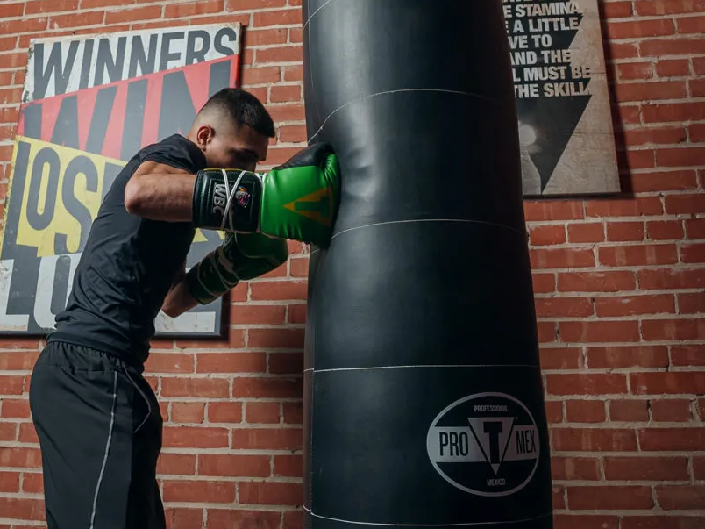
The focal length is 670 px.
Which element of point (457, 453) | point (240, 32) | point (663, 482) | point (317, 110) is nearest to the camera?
point (457, 453)

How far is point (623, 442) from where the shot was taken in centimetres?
214

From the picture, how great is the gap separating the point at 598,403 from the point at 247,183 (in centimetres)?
143

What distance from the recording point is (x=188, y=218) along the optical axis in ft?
4.60

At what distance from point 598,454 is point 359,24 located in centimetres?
153

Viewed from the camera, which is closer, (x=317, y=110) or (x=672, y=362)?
(x=317, y=110)

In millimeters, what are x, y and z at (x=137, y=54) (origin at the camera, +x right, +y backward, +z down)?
(-862, -2567, -839)

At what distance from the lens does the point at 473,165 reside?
128cm

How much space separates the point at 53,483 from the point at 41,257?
118 cm

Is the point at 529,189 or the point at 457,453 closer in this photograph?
the point at 457,453

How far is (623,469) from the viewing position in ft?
6.98

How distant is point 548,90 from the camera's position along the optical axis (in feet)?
7.67

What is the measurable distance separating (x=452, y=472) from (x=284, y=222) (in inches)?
21.6

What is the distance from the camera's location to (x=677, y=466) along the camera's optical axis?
6.96 feet

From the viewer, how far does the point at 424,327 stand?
46.6 inches

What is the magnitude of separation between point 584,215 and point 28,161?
210 cm

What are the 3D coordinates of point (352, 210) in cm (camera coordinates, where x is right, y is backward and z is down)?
(0, -129, -11)

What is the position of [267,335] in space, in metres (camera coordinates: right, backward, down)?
(-0.30, -2.32, 0.24)

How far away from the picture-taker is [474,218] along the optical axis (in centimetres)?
125

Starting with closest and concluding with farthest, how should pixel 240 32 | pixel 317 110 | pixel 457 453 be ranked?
pixel 457 453, pixel 317 110, pixel 240 32

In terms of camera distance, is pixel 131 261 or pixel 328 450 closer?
pixel 328 450

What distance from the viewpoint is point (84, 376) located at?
5.22ft

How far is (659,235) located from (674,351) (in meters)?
0.38
